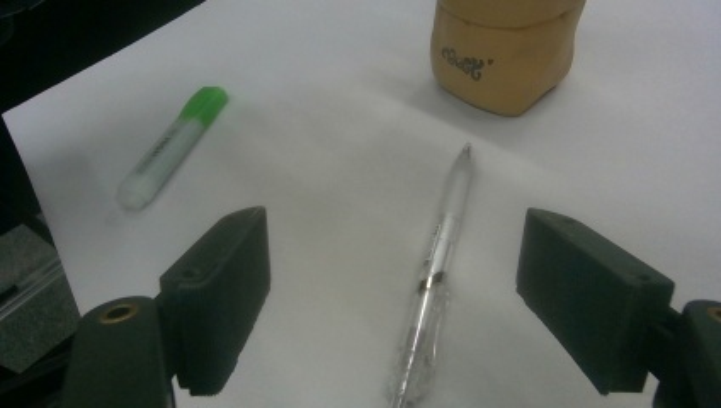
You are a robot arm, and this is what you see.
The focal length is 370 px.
**Question:** Before I do anything, I need to know how wide the pen at <138, 189> is. Answer in a sentence.
**Answer:** The physical width of the pen at <138, 189> comes out to 23 millimetres.

**Question:** How long would the pen at <138, 189> be if I held it up to a ruler? Answer in a sentence.
**Answer:** Lengthwise, the pen at <138, 189> comes in at around 121 millimetres.

**Question:** Give the depth of the tan cup at <502, 39> relative to the camera. Answer in a sentence.
**Answer:** The tan cup at <502, 39> sits 190 millimetres from the camera.

